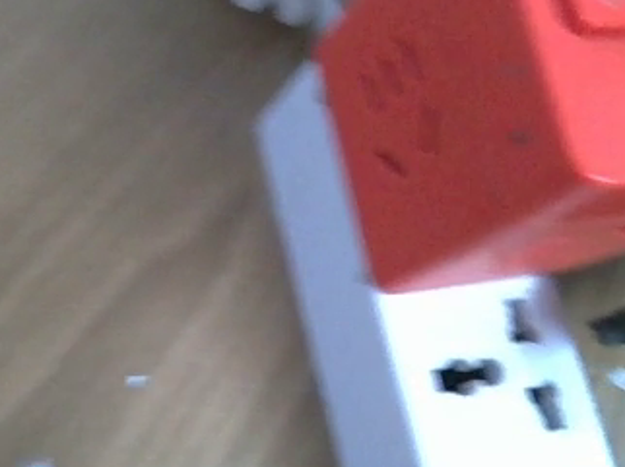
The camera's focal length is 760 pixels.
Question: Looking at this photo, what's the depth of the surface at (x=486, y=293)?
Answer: 0.173 meters

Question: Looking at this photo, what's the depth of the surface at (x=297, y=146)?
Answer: 0.180 meters

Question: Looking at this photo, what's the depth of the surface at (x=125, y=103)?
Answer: 0.185 meters

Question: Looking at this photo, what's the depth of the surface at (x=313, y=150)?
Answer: 0.174 meters

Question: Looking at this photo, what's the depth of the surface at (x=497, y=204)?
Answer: 0.125 meters

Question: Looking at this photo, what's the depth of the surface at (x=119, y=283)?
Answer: 0.167 meters

